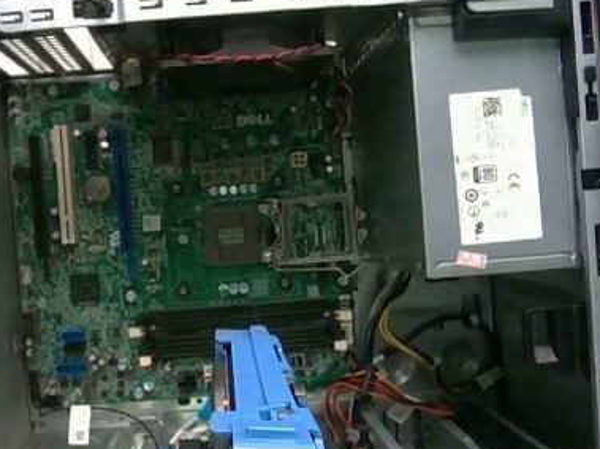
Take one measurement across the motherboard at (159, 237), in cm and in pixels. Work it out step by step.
Real span ≈ 24.7 cm
Opposite edges: (17, 248), (360, 223)
Apparent span = √((360 − 17)² + (248 − 223)²) = 344 px
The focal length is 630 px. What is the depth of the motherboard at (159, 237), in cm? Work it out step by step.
Distance from the camera = focal length × real span / apparent span = 630 × 24.7 / 344 = 45.2 cm
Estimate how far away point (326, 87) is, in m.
0.457
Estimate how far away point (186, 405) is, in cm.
46.8
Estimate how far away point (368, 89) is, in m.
0.408
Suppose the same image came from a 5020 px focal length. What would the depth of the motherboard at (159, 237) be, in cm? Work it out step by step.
Distance from the camera = focal length × real span / apparent span = 5020 × 24.7 / 344 = 360.4 cm
